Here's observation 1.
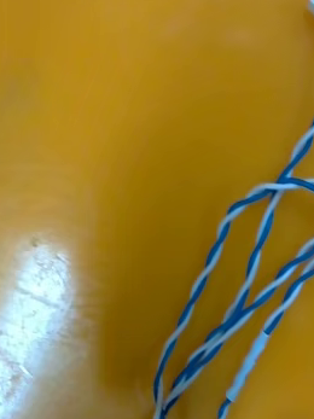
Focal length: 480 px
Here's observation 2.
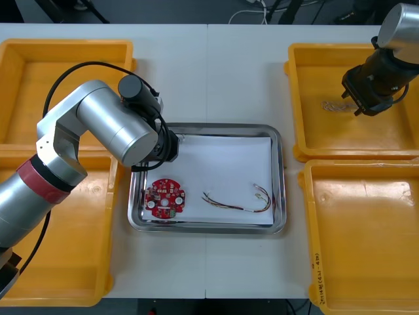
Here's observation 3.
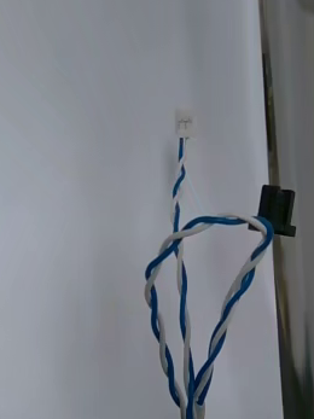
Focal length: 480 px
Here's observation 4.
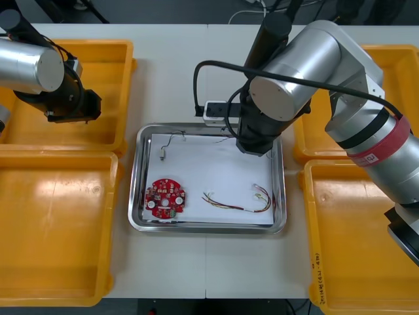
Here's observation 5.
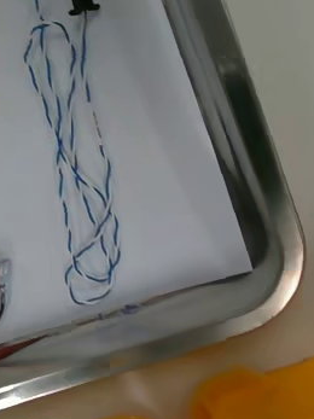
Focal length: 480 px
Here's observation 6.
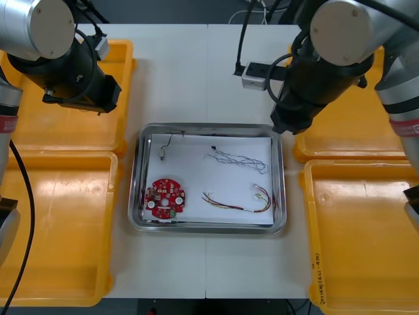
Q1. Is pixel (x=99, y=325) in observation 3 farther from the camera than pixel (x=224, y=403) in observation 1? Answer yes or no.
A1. yes

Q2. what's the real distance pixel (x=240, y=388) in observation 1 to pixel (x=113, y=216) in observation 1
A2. roughly 5.4 cm

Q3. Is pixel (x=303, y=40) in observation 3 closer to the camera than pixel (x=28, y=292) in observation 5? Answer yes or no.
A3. yes

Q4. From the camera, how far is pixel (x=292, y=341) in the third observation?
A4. roughly 17.8 cm

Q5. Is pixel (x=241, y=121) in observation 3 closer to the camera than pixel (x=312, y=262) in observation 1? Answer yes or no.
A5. no

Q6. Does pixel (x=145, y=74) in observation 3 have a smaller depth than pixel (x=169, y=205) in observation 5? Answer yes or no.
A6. yes

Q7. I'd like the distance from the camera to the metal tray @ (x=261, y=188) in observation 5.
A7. roughly 19.7 cm

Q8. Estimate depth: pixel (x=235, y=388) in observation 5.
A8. roughly 24.7 cm

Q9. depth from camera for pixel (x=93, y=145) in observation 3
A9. roughly 16.7 cm

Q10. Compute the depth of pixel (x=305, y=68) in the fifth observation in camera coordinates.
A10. roughly 21.3 cm

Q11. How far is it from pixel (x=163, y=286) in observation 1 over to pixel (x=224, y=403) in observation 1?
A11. roughly 3.5 cm

